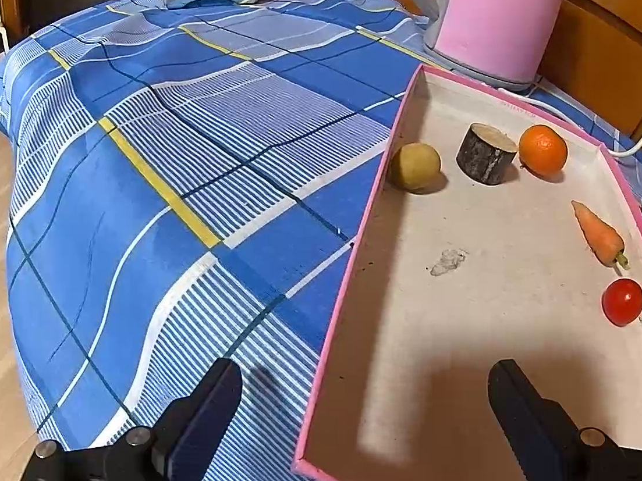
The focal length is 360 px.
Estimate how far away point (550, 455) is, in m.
0.066
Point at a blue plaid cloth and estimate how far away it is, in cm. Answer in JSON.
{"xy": [181, 160], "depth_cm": 17.9}
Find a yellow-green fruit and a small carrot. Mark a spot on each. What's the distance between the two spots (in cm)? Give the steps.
Yellow-green fruit: at (415, 166), depth: about 18.3 cm
Small carrot: at (598, 233), depth: about 19.8 cm
Difference across the image: about 13.0 cm
Depth difference = 19.8 - 18.3 = 1.5 cm
Total distance = sqrt(difference across the image^2 + depth difference^2) = sqrt(13.0^2 + 1.5^2) = 13.1 cm
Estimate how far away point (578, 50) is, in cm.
39.2
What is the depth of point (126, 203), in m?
0.157
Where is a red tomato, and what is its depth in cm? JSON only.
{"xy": [623, 301], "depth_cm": 15.8}
